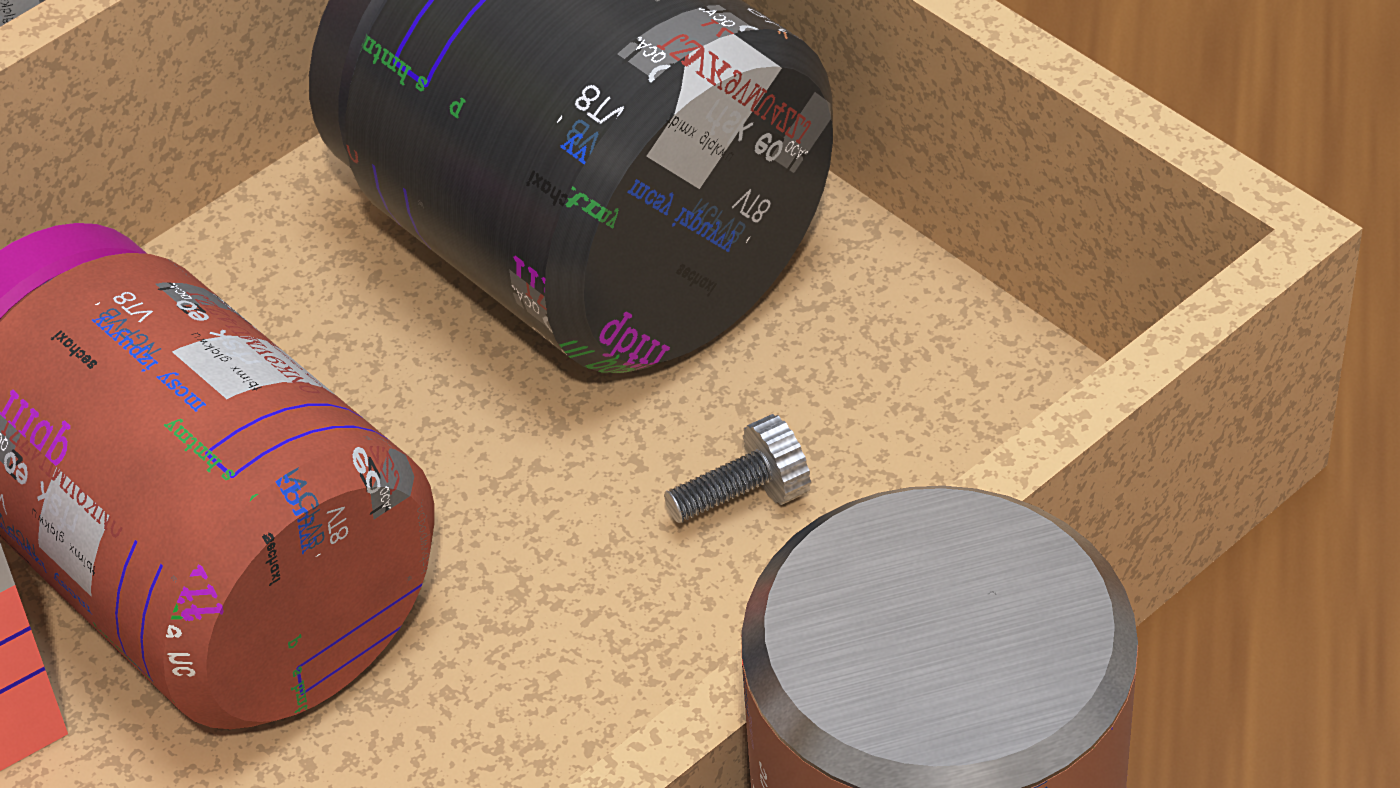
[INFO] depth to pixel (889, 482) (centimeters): 68.6
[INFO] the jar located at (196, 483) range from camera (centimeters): 60.7
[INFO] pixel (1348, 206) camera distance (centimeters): 74.0
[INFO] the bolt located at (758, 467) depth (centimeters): 67.5
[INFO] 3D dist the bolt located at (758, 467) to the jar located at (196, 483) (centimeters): 13.1
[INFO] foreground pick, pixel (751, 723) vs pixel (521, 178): pixel (751, 723)
